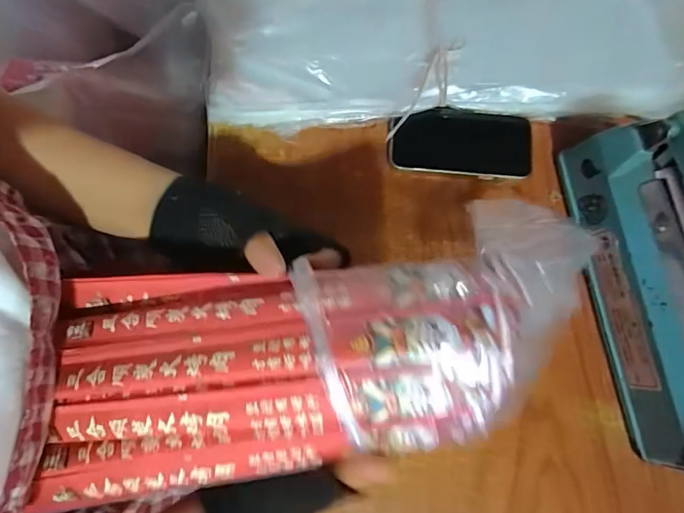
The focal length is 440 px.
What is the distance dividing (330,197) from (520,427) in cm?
29.6

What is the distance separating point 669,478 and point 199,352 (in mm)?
462

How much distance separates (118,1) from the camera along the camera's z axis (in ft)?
1.801

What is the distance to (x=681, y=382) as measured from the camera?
40.5 cm

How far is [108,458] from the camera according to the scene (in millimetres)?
245

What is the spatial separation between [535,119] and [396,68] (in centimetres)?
16.0

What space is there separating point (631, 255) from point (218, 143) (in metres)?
0.409

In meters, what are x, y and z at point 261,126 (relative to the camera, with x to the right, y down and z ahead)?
(-0.089, -0.138, 0.459)

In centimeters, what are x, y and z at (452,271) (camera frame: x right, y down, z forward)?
(5.8, 0.8, 24.7)

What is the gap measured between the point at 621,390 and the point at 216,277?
399 mm

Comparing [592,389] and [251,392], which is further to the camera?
[592,389]

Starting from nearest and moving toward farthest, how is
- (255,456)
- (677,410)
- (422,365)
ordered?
(422,365) < (255,456) < (677,410)

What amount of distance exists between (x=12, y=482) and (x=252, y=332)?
13.7 cm

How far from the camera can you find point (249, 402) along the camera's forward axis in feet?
0.753

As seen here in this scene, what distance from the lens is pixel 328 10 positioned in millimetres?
473

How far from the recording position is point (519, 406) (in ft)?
1.465

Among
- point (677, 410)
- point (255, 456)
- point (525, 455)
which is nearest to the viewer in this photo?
point (255, 456)

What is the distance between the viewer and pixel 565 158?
0.485 meters

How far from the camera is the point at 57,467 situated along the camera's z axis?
24.8cm

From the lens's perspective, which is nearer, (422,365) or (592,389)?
(422,365)

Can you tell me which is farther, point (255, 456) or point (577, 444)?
point (577, 444)

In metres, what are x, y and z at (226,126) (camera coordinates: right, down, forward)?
(-0.126, -0.139, 0.457)

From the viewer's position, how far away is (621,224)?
434 millimetres
